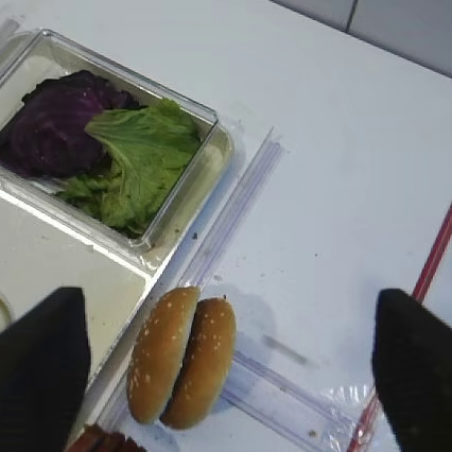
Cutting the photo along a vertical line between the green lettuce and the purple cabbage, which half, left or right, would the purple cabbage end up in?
left
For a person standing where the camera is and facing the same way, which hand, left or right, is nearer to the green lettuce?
left
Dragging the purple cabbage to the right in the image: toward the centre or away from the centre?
toward the centre
